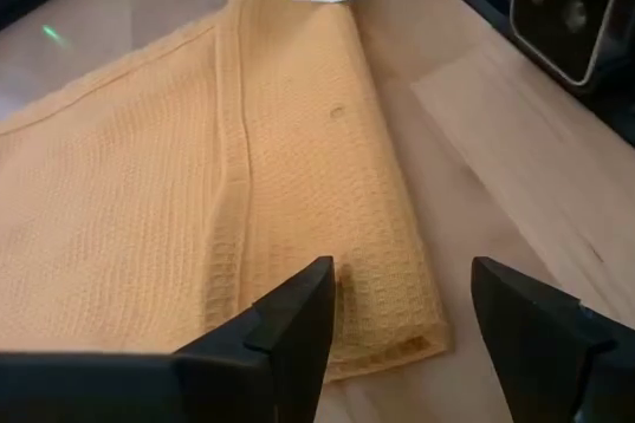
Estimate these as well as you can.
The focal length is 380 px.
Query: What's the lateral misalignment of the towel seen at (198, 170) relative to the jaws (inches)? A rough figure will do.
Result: left by 4 in
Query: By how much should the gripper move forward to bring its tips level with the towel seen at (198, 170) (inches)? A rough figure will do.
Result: around 3 in
